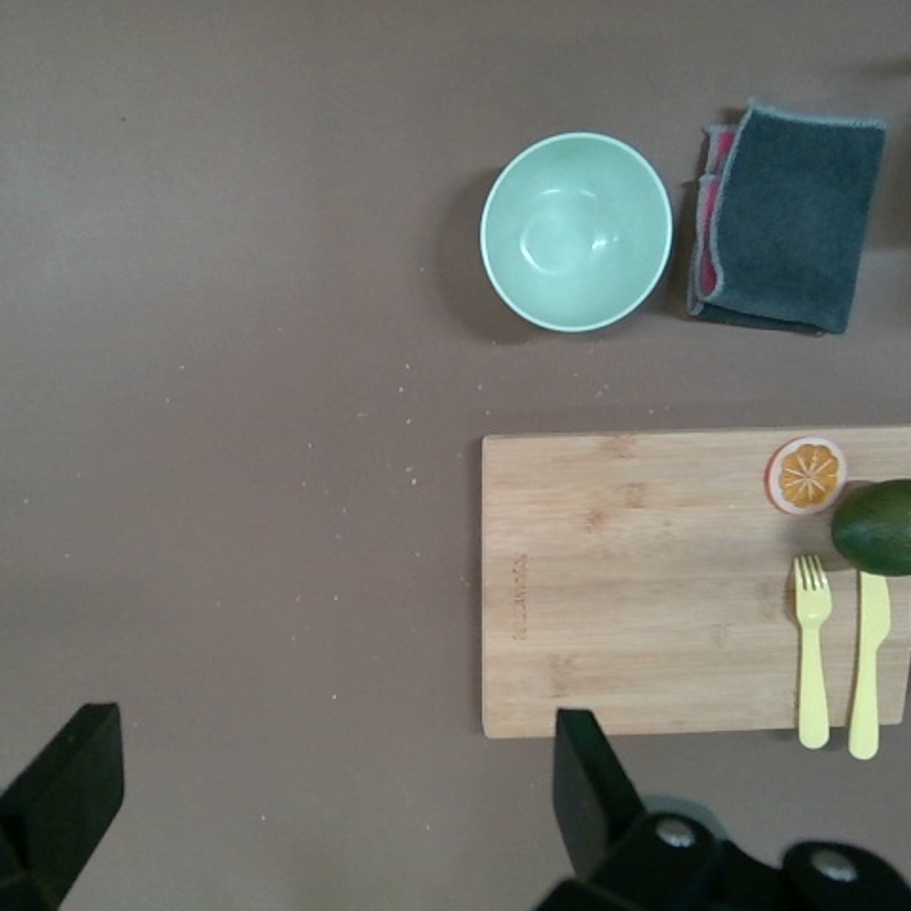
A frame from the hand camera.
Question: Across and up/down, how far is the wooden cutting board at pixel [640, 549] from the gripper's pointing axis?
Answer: Move 194 mm right and 49 mm down.

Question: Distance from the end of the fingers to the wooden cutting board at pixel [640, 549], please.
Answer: It measures 417 mm.

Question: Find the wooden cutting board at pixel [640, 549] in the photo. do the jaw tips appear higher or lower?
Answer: In the photo, the jaw tips appear lower than the wooden cutting board at pixel [640, 549].

